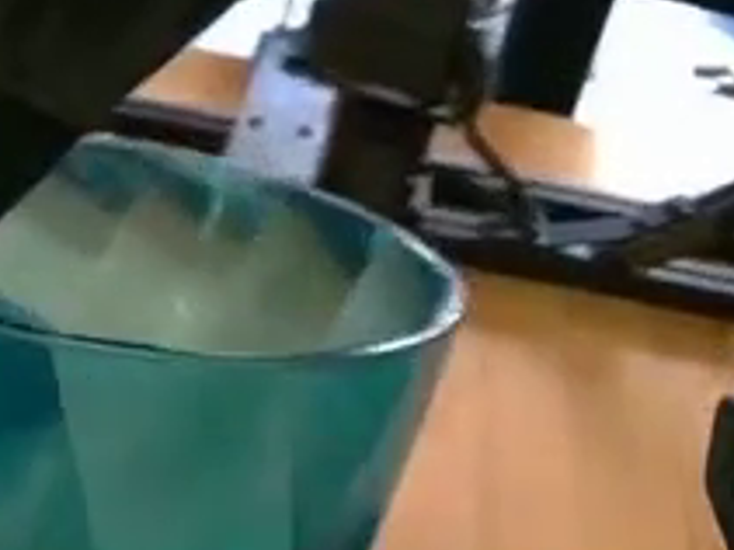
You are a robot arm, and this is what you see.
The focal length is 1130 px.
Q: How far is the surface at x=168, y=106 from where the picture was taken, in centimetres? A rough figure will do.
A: 69
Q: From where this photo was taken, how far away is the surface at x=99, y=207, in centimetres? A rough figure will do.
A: 18
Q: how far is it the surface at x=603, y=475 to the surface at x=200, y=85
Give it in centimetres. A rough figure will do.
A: 35
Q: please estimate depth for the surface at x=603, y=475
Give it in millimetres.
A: 554
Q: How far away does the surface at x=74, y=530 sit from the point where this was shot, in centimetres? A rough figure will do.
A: 12
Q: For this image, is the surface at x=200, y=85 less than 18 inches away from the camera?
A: No
